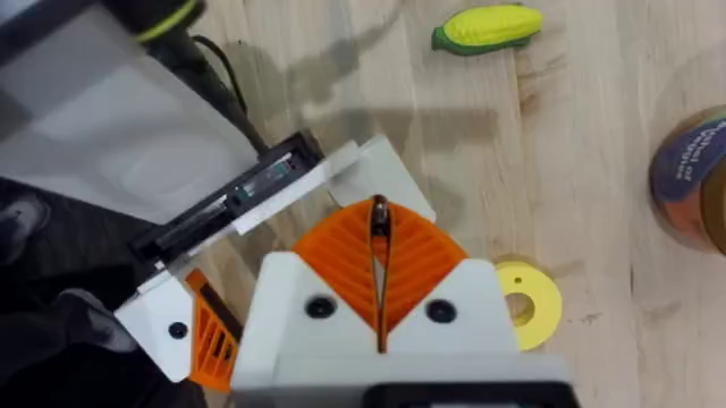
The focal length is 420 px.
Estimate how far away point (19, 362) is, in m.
0.988
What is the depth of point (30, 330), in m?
1.025
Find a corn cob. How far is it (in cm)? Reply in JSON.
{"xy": [488, 27], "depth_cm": 33.3}
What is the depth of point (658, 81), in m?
0.372
